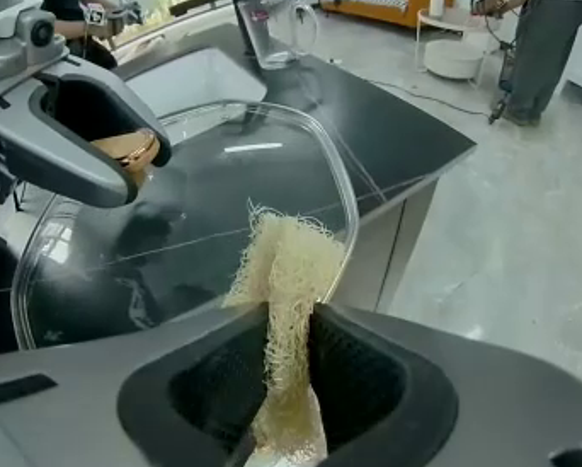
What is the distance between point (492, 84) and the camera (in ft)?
4.521

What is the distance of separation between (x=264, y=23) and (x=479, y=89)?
1.909 m

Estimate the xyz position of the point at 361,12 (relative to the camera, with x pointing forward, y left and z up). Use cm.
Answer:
(220.2, -82.1, 248.3)

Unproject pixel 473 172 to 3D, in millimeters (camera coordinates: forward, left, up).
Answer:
(1057, -885, 259)

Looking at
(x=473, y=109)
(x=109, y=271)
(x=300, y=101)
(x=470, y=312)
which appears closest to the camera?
(x=109, y=271)

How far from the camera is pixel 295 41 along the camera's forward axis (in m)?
0.294

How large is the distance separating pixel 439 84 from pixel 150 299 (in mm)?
2054

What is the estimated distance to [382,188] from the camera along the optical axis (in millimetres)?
178

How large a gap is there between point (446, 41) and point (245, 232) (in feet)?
7.731

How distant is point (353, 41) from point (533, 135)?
191.6 centimetres

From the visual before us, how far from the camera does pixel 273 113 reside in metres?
0.244

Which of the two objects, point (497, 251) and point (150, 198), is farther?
point (497, 251)

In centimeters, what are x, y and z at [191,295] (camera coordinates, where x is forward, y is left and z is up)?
(15.9, 6.2, -4.0)

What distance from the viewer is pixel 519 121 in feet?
3.646

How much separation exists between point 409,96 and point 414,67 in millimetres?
474

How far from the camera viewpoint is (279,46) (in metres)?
0.291

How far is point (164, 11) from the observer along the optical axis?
2730 mm

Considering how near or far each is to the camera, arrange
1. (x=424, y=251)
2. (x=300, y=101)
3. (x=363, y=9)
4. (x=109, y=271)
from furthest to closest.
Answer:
1. (x=363, y=9)
2. (x=424, y=251)
3. (x=300, y=101)
4. (x=109, y=271)

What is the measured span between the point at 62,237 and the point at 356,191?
10.89 inches

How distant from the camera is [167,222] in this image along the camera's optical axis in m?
0.195

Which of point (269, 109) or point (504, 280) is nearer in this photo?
point (269, 109)

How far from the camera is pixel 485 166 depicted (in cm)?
105.9

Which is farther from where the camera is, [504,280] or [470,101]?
[470,101]
